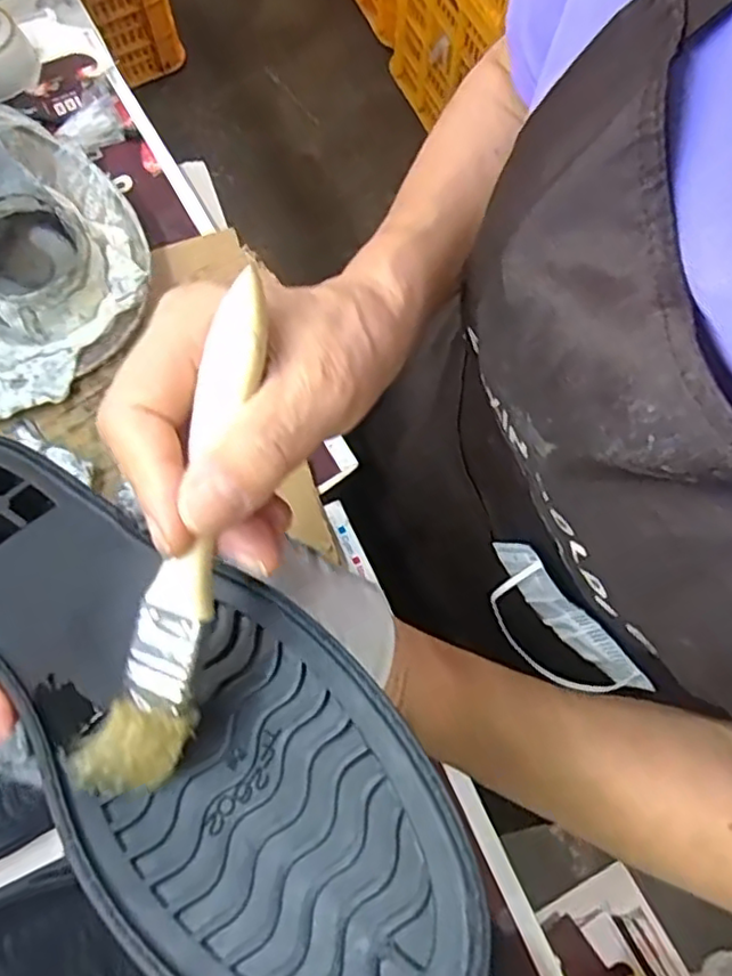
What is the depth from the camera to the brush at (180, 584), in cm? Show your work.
Edge pixels: (262, 281), (96, 793)
Actual span parallel to the image plane ~ 15.0 cm
Span in the image = sqrt((262 - 96)**2 + (793 - 281)**2) = 538 px
Focal length ~ 710 px
Distance from the camera = focal length * actual span / span in the image = 710 * 15.0 / 538 = 19.8 cm
